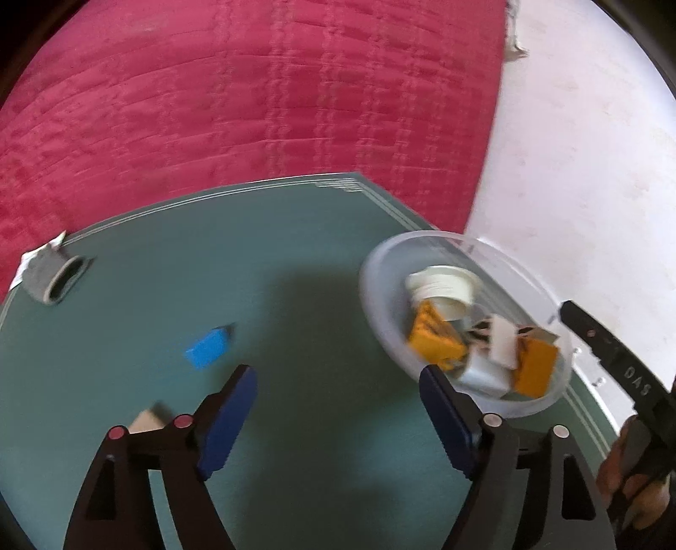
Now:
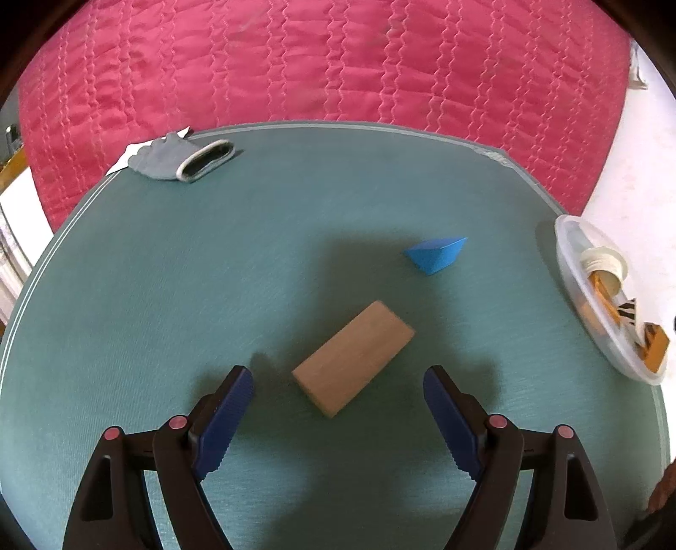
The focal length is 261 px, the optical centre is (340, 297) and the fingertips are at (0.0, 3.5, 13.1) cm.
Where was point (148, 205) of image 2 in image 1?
[31, 331]
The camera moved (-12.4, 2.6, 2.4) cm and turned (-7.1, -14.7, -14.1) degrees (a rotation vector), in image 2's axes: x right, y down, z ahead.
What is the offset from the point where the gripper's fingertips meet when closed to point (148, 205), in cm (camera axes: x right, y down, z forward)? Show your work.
In image 1: (31, 331)
Lens distortion: too large to triangulate
Depth ≈ 20.7 cm
Right of the camera ≈ -20.3 cm
Down from the camera ≈ -9.6 cm
Offset = (right, down, depth) − fingertips = (-20.3, -9.6, 20.7) − (0.0, 3.5, 13.1) = (-20.3, -13.1, 7.6) cm
Would closing now pinch that exact spot? no
